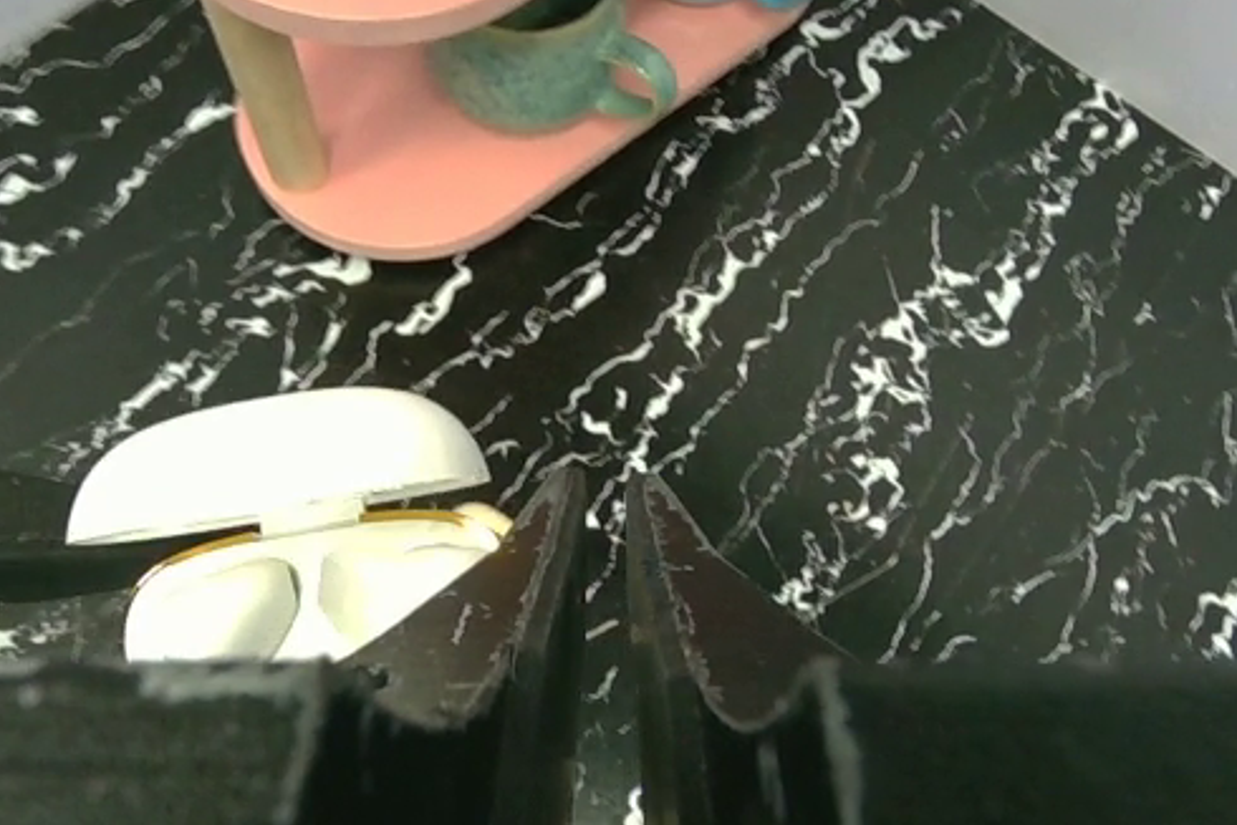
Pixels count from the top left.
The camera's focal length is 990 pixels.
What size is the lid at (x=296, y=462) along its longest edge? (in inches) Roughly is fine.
2
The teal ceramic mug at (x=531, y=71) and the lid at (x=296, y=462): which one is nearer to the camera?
lid
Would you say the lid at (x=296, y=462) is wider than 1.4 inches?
No.
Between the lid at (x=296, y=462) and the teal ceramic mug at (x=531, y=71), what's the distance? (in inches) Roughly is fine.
15
